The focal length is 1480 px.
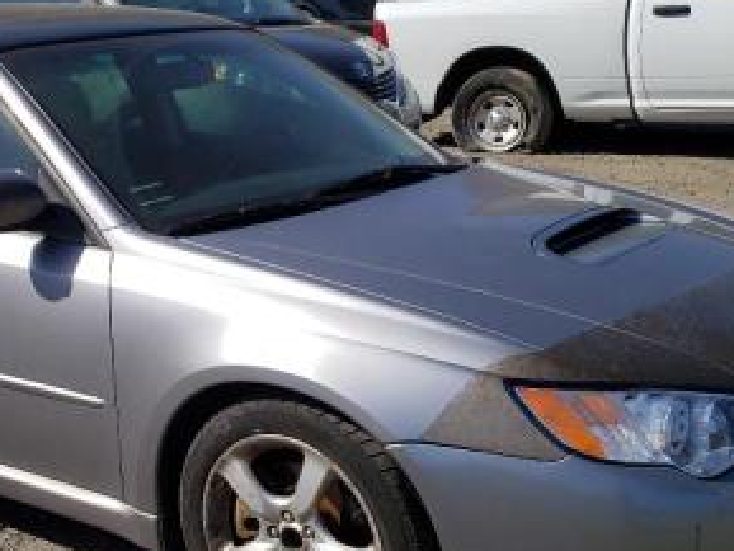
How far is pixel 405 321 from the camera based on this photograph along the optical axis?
3285mm

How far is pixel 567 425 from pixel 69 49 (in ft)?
6.38

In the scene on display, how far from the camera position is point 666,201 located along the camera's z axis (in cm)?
458

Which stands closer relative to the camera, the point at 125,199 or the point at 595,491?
the point at 595,491

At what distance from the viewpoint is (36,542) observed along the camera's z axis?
168 inches

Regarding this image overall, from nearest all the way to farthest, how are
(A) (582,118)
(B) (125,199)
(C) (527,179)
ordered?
(B) (125,199) < (C) (527,179) < (A) (582,118)

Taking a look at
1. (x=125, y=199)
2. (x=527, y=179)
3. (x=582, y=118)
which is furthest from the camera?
(x=582, y=118)

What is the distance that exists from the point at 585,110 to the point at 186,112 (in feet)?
24.6

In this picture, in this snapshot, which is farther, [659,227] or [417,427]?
[659,227]

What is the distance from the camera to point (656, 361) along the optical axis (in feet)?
10.6

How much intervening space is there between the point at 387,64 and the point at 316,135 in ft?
18.7

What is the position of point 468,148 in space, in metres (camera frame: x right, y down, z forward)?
(0.80, -1.01, 12.02)

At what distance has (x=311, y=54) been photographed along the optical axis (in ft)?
31.8

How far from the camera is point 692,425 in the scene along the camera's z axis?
3.17 metres

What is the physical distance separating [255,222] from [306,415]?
69cm

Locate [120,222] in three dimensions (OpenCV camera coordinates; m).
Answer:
(-0.62, -0.14, 3.72)

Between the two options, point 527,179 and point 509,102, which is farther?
point 509,102

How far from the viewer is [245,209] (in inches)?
153

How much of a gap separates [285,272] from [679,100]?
789cm

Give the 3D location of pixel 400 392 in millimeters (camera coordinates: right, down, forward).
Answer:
(71, 253, 3207)

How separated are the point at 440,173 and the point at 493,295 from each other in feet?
3.75

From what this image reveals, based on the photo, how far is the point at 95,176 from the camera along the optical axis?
3.82 m

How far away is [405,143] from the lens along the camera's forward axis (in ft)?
15.4
